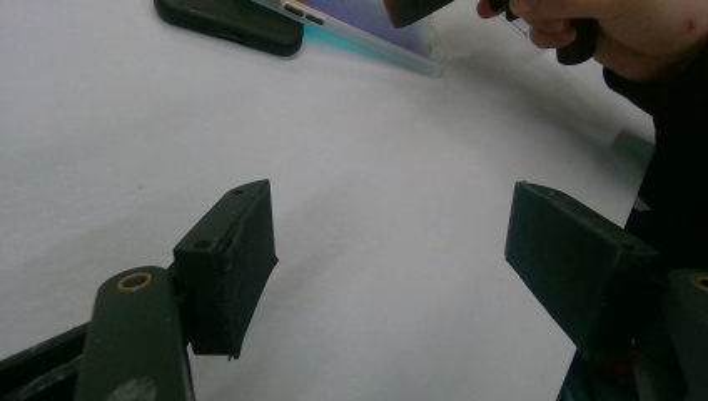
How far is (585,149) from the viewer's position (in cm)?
29.0

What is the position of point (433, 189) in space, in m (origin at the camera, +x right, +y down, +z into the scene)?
(0.044, -0.006, 0.204)

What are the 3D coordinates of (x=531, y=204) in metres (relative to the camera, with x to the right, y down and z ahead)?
(0.046, 0.001, 0.094)

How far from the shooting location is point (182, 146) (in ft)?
0.520

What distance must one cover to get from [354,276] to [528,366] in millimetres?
96

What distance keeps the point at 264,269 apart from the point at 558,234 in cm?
7.2

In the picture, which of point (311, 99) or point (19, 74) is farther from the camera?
point (311, 99)

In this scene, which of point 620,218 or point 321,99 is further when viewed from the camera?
point 620,218

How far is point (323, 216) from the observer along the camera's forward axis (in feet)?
0.553

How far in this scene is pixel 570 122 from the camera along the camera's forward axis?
11.81 inches

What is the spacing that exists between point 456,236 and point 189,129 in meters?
0.142

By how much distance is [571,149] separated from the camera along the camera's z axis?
281mm

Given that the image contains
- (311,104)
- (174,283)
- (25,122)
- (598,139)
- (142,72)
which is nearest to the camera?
(174,283)

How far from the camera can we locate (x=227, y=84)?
184 millimetres

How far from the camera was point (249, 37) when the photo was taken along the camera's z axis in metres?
0.196

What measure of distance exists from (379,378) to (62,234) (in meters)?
0.128

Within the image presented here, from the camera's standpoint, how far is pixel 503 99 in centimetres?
27.7

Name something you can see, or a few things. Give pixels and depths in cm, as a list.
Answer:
- black phone (227, 25): 19.2 cm
- case (368, 37): 23.3 cm
